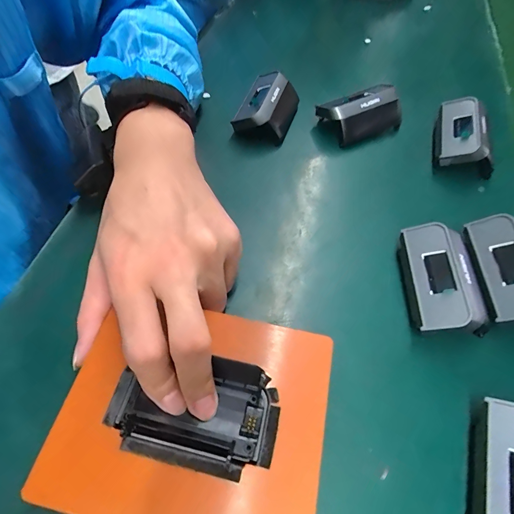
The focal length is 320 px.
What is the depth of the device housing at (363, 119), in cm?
29.8
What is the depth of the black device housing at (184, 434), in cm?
16.5
